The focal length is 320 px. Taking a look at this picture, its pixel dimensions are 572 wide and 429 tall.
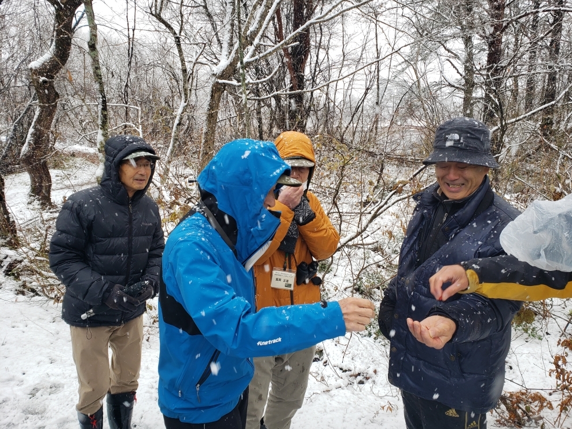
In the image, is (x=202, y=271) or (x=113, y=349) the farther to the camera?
(x=113, y=349)

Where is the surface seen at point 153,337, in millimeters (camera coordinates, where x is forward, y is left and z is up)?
(4642, 1910, -1772)

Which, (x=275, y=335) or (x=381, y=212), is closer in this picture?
(x=275, y=335)

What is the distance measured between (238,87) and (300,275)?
6155mm

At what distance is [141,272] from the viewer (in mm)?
2618

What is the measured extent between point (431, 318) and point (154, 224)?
85.9 inches

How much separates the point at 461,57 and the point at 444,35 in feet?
5.77

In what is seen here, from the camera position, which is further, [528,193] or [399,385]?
[528,193]

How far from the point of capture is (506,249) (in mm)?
1381

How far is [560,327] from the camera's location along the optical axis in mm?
4573

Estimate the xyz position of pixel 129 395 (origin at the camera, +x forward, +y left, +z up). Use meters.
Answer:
(2.68, 1.29, -1.50)

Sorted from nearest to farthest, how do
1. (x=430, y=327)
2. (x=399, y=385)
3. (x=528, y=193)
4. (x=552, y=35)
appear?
(x=430, y=327) < (x=399, y=385) < (x=528, y=193) < (x=552, y=35)

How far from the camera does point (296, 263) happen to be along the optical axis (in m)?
2.46

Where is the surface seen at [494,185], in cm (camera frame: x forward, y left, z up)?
(526, -340, 47)

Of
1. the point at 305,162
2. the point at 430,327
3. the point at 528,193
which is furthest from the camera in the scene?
the point at 528,193

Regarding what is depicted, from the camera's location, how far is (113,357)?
8.68 ft

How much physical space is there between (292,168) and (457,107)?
7.09 meters

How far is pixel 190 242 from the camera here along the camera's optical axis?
132cm

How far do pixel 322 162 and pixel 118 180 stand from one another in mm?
4661

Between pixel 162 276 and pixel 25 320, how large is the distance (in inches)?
180

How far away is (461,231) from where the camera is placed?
1.69m

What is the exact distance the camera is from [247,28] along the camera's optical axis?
528 centimetres

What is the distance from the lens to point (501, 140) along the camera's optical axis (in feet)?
14.8
